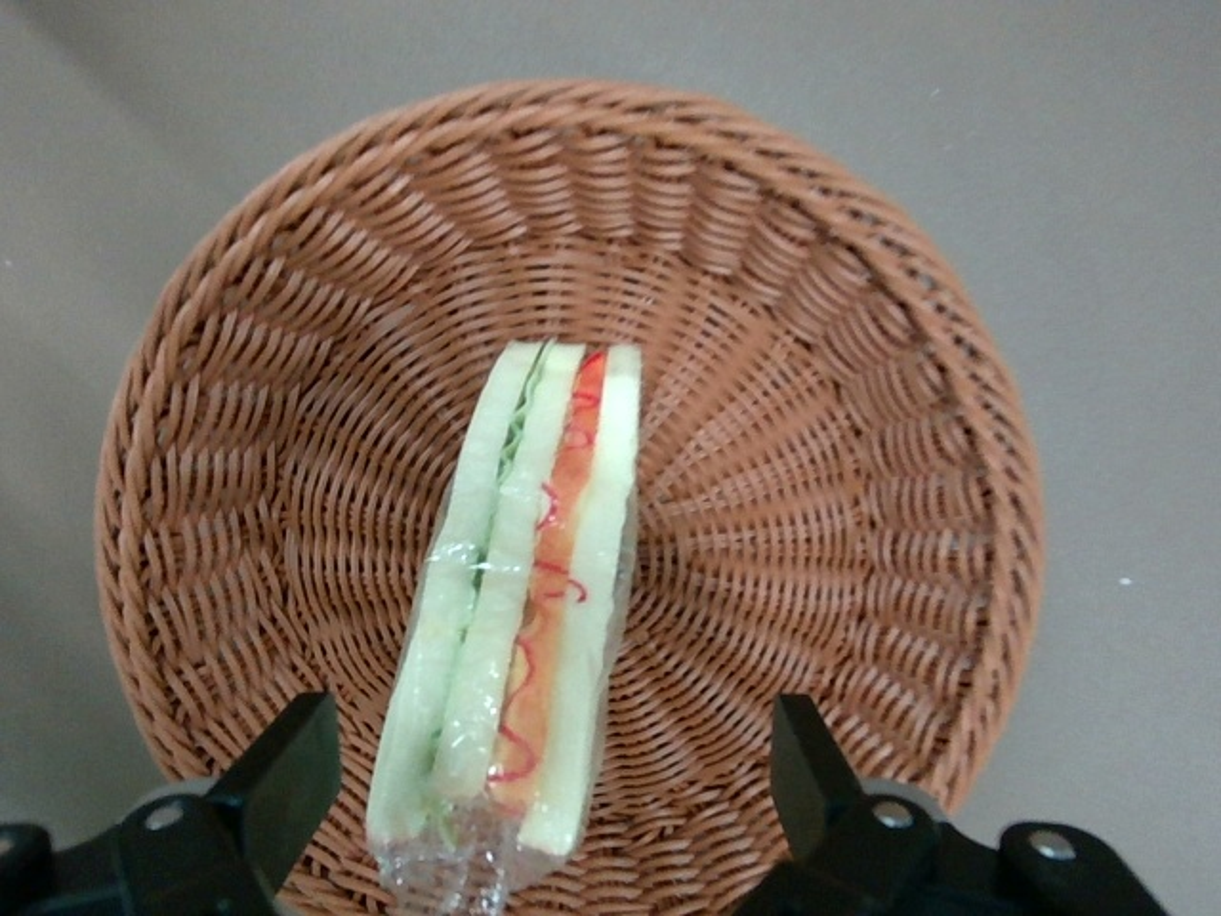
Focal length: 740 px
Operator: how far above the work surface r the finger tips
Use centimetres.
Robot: The tips are 12.3cm up.
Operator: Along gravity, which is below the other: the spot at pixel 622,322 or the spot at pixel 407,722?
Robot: The spot at pixel 622,322 is lower.
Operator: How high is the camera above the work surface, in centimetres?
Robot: The camera is at 27.7cm.
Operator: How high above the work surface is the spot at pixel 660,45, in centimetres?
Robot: Its height is 0.0cm.
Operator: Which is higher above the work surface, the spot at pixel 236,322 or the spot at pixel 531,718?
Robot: It's the spot at pixel 531,718.
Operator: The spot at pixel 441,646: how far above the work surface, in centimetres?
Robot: It's 10.5cm up.
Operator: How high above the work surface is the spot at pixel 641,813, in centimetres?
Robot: Its height is 1.6cm.
